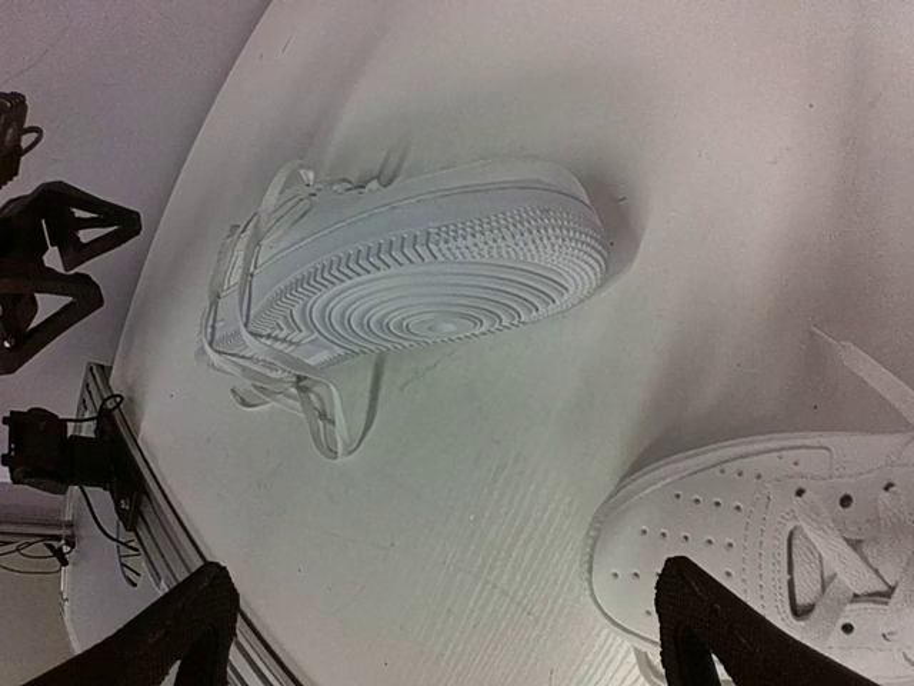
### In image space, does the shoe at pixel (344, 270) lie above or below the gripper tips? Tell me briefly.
In the photo, the shoe at pixel (344, 270) is above the gripper tips.

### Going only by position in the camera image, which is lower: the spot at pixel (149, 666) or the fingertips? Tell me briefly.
In the camera image, the spot at pixel (149, 666) appears lower than the fingertips.

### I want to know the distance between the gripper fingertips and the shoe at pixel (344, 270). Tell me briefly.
The distance from the fingertips to the shoe at pixel (344, 270) is 13.5 cm.

